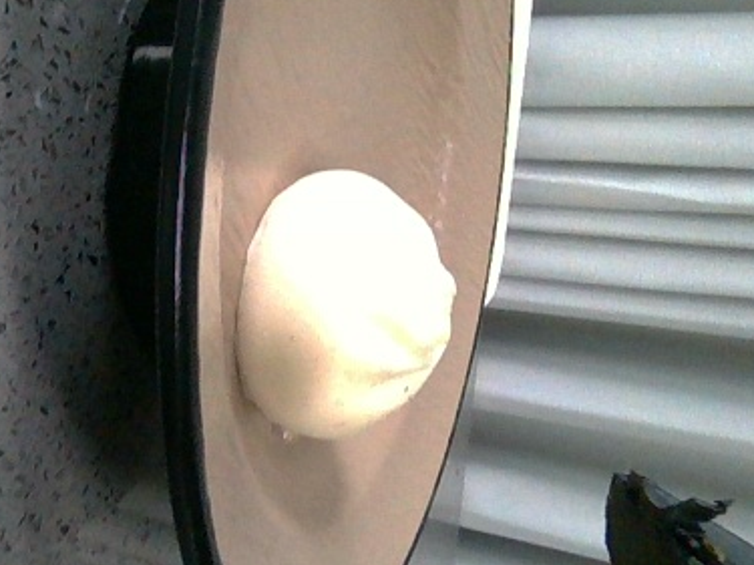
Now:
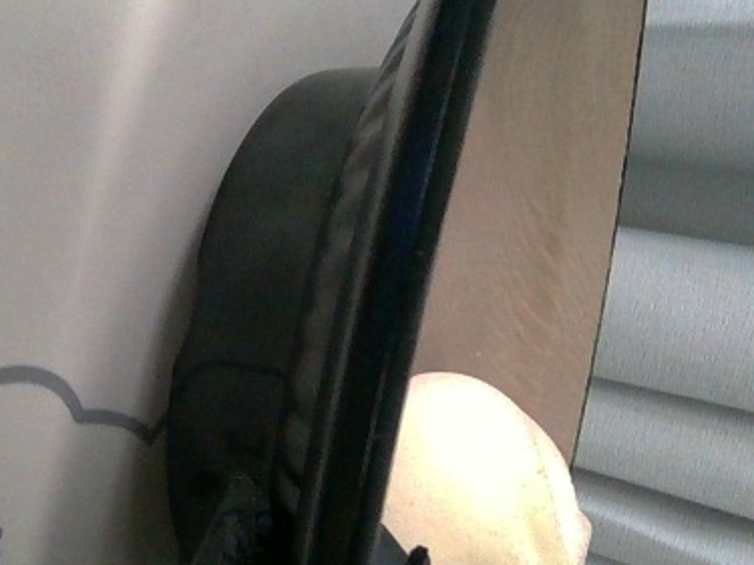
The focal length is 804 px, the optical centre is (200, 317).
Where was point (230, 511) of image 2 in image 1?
on the gripper
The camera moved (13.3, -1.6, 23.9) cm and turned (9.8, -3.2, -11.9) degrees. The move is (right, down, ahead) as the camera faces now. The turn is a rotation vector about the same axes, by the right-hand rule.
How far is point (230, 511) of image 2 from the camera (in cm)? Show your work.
In image 1: it moves with the camera, so can't triangulate
Estimated depth ≈ 8.9 cm
